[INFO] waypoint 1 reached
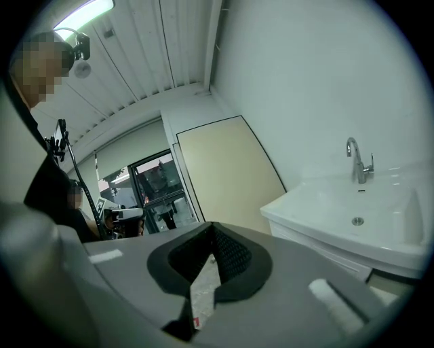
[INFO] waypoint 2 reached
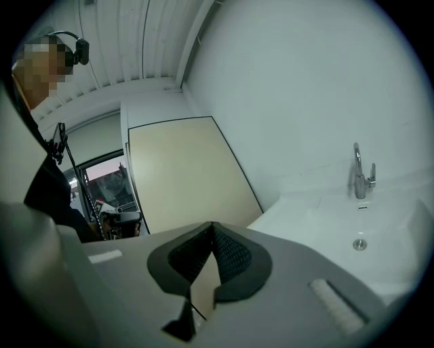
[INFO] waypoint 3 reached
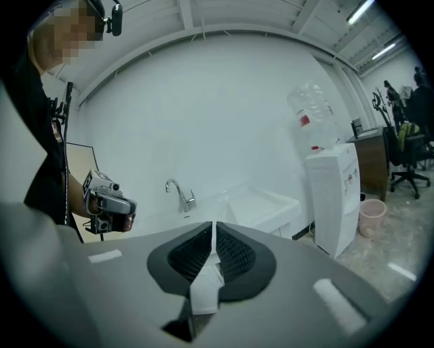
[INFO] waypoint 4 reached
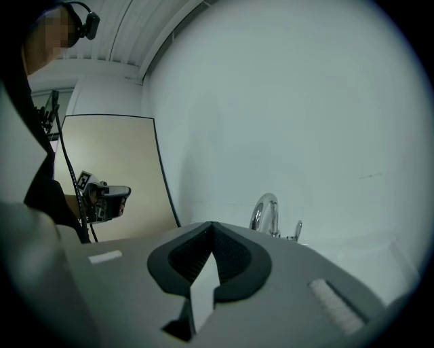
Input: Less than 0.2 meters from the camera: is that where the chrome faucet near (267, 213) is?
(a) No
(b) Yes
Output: (a) No
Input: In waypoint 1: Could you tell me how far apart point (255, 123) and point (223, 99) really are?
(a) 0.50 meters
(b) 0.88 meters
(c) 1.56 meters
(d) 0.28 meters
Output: (b) 0.88 meters
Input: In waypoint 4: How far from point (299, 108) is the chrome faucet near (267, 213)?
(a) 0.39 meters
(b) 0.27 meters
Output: (a) 0.39 meters
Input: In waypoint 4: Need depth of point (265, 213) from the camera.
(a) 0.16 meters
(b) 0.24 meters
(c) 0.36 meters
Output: (c) 0.36 meters
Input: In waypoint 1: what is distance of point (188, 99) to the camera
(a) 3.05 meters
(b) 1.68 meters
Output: (b) 1.68 meters
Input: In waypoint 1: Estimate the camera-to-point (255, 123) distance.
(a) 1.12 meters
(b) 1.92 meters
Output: (a) 1.12 meters
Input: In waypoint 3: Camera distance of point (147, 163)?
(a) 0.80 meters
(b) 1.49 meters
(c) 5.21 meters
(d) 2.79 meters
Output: (a) 0.80 meters
